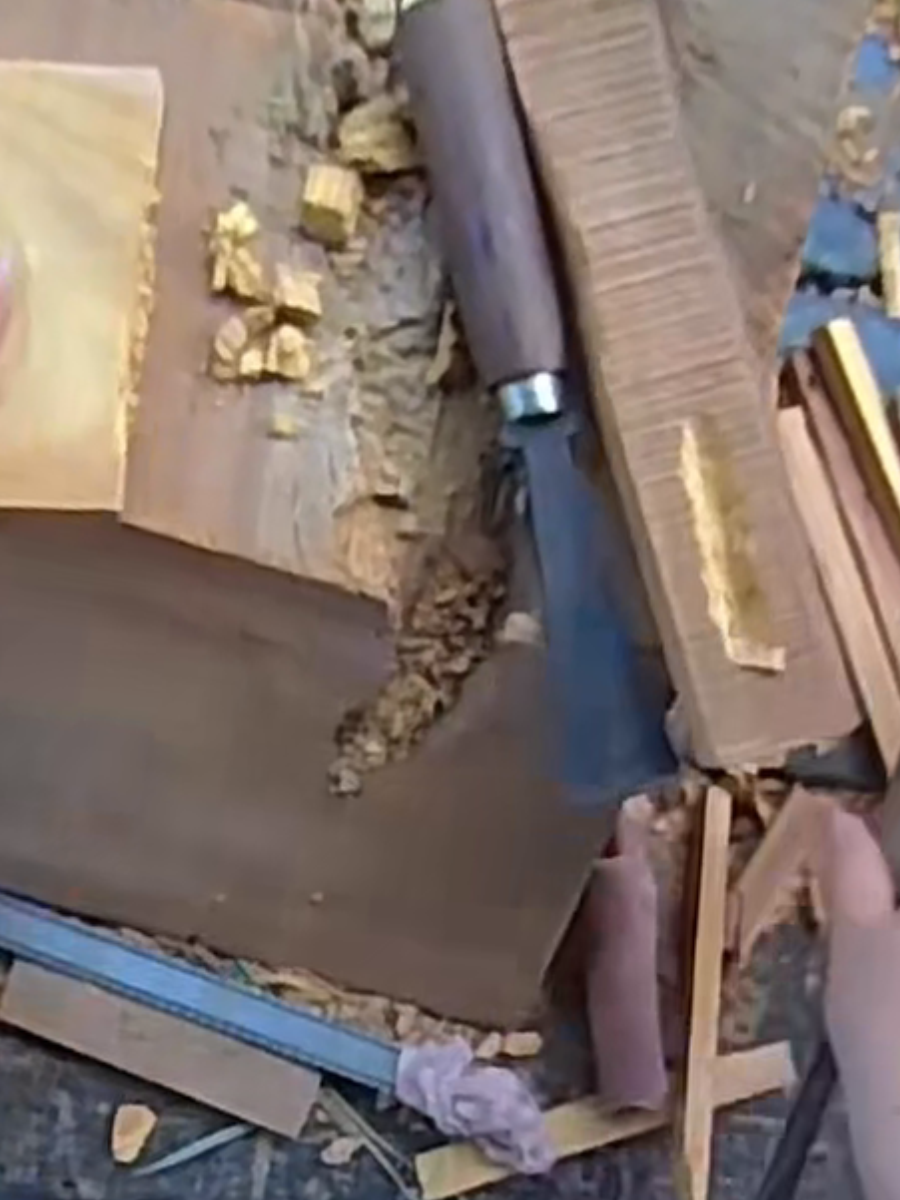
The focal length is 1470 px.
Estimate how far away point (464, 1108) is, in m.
0.605
